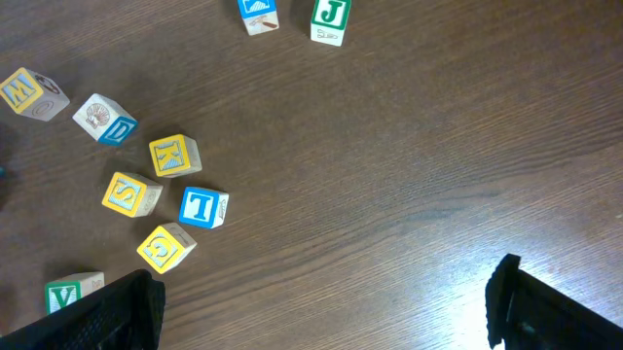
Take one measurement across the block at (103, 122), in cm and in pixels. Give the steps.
Actual span ≈ 3.4 cm
Edges: (92, 135), (119, 105)
Span in pixels = √((119 - 92)² + (135 - 105)²) = 40 px
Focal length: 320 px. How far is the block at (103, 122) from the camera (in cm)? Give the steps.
Distance from the camera = focal length · actual span / span in pixels = 320 · 3.4 / 40 = 27.2 cm
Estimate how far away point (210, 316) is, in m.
0.291
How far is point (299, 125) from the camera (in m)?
0.299
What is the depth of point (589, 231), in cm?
29.2
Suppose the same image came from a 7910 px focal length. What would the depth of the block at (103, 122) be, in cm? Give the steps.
Distance from the camera = focal length · actual span / span in pixels = 7910 · 3.4 / 40 = 672.4 cm
